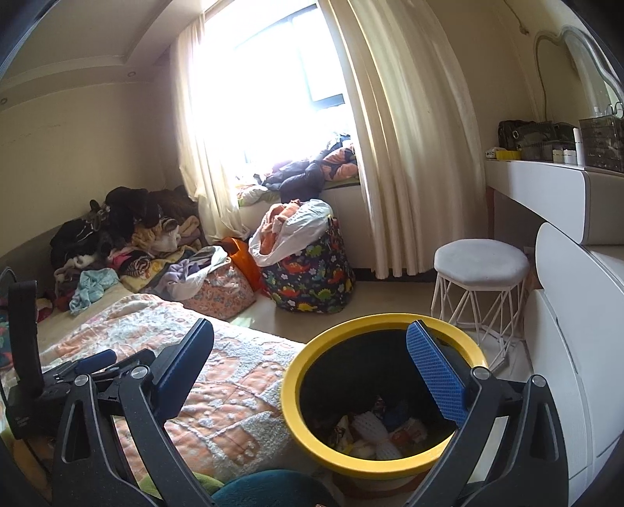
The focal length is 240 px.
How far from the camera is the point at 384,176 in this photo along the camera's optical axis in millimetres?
1133

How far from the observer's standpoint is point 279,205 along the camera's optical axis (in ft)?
4.253

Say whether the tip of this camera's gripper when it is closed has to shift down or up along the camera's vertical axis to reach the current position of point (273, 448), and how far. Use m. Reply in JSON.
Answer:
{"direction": "down", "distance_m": 0.217}

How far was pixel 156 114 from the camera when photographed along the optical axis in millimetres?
2044

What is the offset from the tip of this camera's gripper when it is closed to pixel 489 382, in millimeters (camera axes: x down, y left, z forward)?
(9, -63, -71)

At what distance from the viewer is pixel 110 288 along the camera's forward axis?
1.084 meters

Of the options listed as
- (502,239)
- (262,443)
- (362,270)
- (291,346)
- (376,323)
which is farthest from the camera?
(362,270)

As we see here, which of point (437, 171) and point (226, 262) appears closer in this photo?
point (437, 171)

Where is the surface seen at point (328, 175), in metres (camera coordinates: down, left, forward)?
(-0.502, -0.109, 1.439)

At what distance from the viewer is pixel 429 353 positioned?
9.1 centimetres

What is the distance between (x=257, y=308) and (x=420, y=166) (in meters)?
1.320

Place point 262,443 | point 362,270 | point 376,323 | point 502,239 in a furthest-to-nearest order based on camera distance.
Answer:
point 362,270 → point 502,239 → point 376,323 → point 262,443

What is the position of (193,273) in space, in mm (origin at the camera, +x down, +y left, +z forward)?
(109, 734, 1369)

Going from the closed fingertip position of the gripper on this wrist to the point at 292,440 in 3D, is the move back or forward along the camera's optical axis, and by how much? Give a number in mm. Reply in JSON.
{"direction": "forward", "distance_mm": 127}

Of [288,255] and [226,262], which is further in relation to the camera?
[226,262]

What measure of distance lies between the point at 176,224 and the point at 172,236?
105 mm

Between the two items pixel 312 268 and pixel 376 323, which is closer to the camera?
pixel 376 323

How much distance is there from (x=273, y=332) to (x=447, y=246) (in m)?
0.984

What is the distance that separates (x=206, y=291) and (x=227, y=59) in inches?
104.15

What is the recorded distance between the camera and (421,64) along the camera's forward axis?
0.793 meters

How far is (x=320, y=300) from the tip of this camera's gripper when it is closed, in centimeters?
118.2

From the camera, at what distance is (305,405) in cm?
28.2

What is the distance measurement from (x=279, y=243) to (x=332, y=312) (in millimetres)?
490

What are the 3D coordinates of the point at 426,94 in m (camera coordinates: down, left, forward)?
(-0.786, -0.562, 0.865)

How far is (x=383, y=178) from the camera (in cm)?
113.7

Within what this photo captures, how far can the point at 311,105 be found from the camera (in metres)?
1.955

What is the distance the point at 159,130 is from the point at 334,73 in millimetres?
2041
